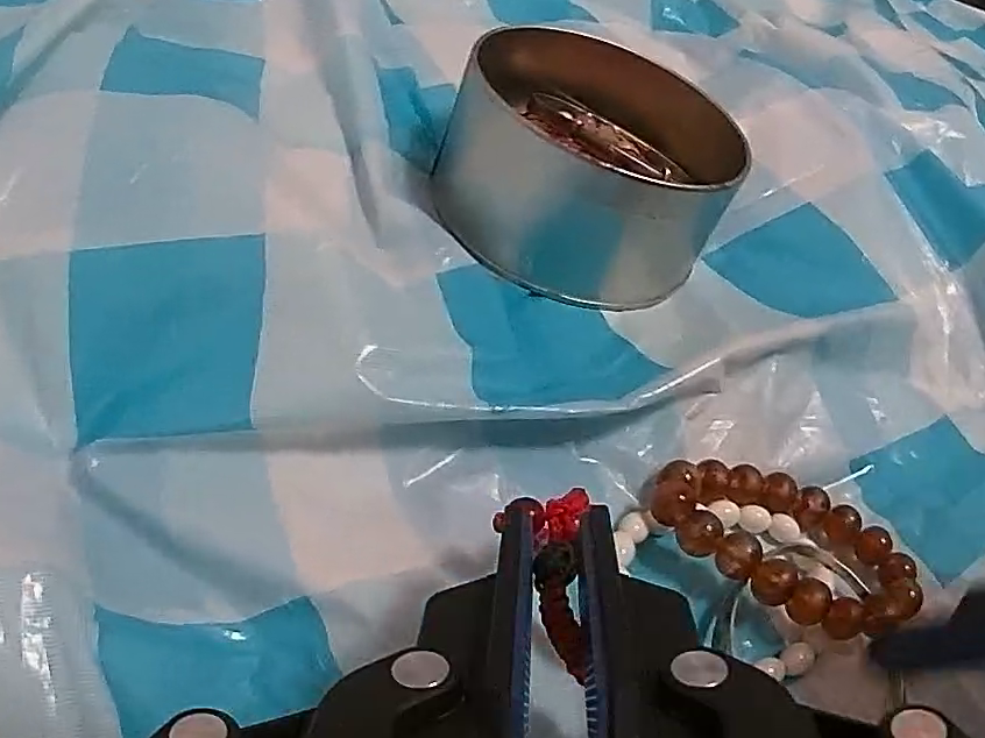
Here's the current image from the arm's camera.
- In this picture, how far from the camera is the checkered plastic sheet at pixel (85,336)? Tell me briefly.
- Looks like 16.1 centimeters.
- What does the round metal tin at pixel (592,185) measure across? Tell me briefly.
- Close to 8.9 centimeters.
- Could you estimate how far the round metal tin at pixel (592,185) is from the camera? Tell me briefly.
- Close to 19.2 centimeters.
